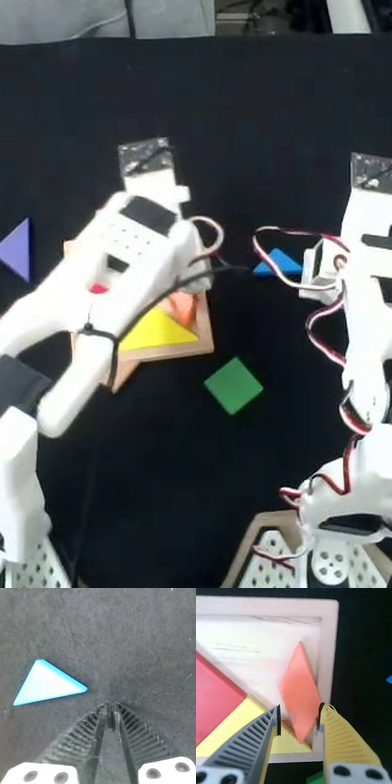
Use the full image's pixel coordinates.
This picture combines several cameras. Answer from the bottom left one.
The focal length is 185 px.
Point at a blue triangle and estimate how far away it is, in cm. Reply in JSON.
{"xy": [48, 683], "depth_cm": 11.3}
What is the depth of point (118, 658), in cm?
11.6
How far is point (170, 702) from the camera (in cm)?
12.0
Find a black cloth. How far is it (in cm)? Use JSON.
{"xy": [180, 637], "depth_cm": 11.2}
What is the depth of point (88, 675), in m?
0.120
